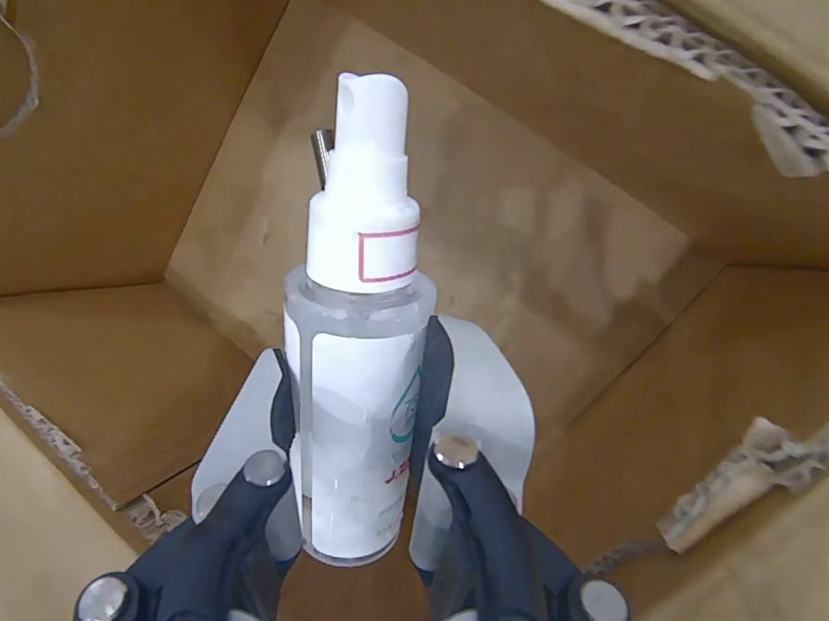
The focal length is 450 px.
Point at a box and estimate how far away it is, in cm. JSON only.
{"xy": [95, 100], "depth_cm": 21.1}
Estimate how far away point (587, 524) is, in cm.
17.4
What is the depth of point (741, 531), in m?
0.105
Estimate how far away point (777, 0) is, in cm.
7.5
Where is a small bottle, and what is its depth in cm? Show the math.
Pixel: (359, 304)
Endpoints: (284, 317), (427, 321)
Apparent span = sqrt((427 - 284)^2 + (321 - 317)^2) = 143 px
Actual span ≈ 3.3 cm
Depth = focal length * actual span / apparent span = 450 * 3.3 / 143 = 10.4 cm
